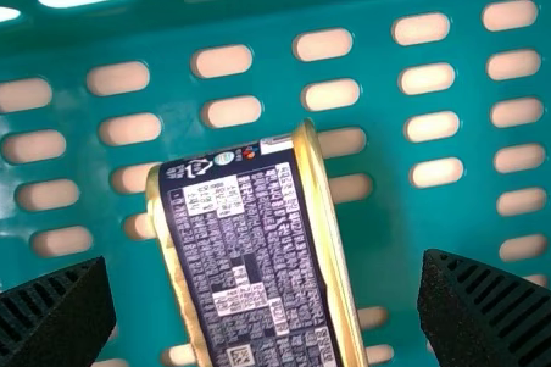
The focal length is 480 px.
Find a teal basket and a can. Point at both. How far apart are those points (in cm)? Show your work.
Teal basket: at (505, 123), depth ~ 18.2 cm
Can: at (243, 216), depth ~ 12.8 cm
Gap in the image plane ~ 10.2 cm
Depth gap = 18.2 - 12.8 = 5.4 cm
Total distance = sqrt(gap in the image plane**2 + depth gap**2) = sqrt(10.2**2 + 5.4**2) = 11.5 cm
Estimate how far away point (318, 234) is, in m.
0.130
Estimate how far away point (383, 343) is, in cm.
20.1
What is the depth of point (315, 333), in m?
0.138
